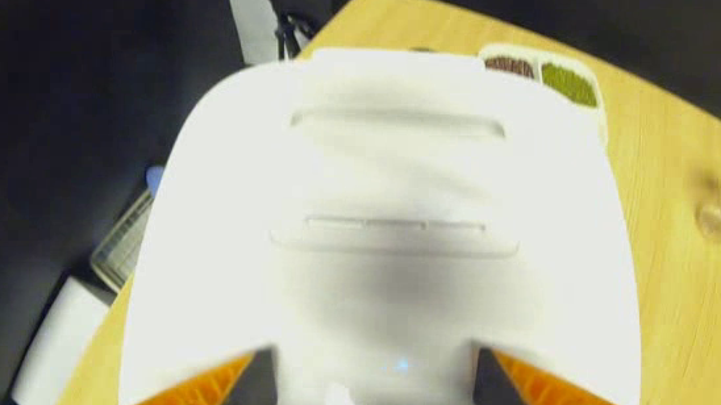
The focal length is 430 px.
Straight-line distance, the spot at column 146, row 32 to the spot at column 436, row 404? [centimeters] 82.2 cm
Compute the depth of the spot at column 436, row 404 in camera coordinates. [centimeters] 15.4 cm
Please report the distance between the lens and the spot at column 146, row 32. [centimeters] 67.0 cm
Tell me the distance from the camera to the spot at column 58, row 310. [centimeters] 73.0 cm
At what distance from the camera does the spot at column 357, row 188 appear? [centimeters] 19.6 cm
